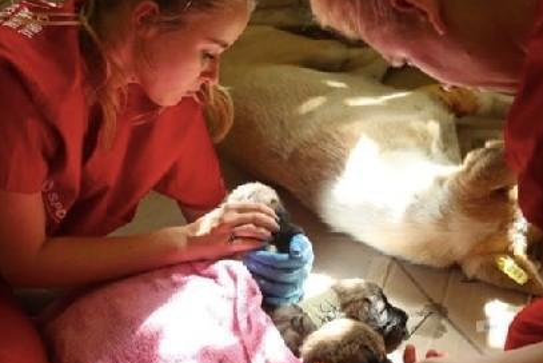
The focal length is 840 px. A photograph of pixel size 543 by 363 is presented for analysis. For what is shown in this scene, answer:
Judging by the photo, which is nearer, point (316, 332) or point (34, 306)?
point (316, 332)

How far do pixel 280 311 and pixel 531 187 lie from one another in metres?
0.57

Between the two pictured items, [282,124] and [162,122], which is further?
[282,124]

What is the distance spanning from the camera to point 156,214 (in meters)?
1.58

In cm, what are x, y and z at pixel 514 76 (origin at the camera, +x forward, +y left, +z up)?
(76, -22, 9)

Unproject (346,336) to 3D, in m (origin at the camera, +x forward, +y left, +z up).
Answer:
(1.05, -0.09, -0.19)

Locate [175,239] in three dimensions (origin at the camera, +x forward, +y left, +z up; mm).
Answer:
(1187, 135, -82)

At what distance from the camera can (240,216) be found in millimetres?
1173

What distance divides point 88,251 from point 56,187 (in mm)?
97

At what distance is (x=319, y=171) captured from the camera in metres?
1.38

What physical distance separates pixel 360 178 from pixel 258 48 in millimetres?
499

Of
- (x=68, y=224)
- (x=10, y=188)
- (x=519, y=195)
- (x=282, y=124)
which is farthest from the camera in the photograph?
(x=282, y=124)

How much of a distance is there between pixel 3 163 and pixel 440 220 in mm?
593

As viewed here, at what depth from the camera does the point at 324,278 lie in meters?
1.31

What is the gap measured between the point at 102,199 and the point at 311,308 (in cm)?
34

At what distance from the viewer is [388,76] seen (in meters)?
1.68

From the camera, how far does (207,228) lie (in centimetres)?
118

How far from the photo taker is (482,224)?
3.86 ft

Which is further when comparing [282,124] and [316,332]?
[282,124]

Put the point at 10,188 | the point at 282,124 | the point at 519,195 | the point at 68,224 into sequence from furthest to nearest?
the point at 282,124 > the point at 68,224 > the point at 10,188 > the point at 519,195

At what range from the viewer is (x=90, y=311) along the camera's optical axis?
3.74ft

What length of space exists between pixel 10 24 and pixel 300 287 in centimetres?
54

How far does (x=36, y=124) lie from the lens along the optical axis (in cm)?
101
